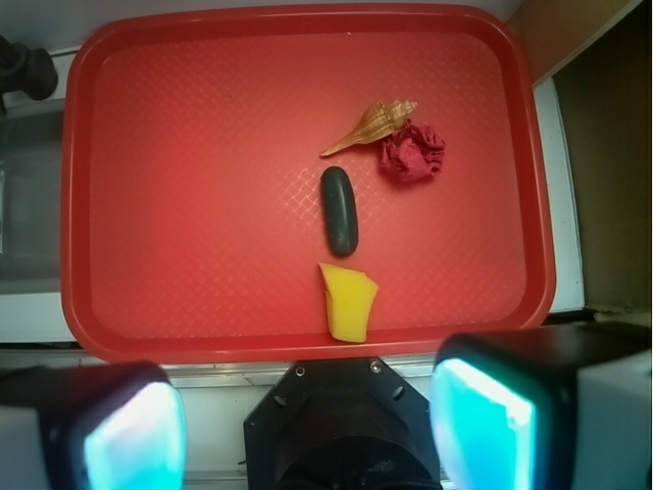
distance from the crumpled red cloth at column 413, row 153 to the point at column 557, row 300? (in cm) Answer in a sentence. The actual distance between the crumpled red cloth at column 413, row 153 and the point at column 557, row 300 is close to 19.0 centimetres.
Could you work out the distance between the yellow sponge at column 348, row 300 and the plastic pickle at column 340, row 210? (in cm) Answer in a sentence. The segment joining the yellow sponge at column 348, row 300 and the plastic pickle at column 340, row 210 has a length of 6.9 centimetres.
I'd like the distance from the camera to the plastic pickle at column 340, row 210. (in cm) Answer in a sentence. The plastic pickle at column 340, row 210 sits 26.1 centimetres from the camera.
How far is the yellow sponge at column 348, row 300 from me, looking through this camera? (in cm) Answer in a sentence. The yellow sponge at column 348, row 300 lies at roughly 24.6 centimetres from the camera.
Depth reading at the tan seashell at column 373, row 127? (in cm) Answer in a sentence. Relative to the camera, the tan seashell at column 373, row 127 sits at a depth of 25.7 centimetres.
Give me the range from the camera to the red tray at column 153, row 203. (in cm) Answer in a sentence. Seen from the camera, the red tray at column 153, row 203 lies at a depth of 27.4 centimetres.
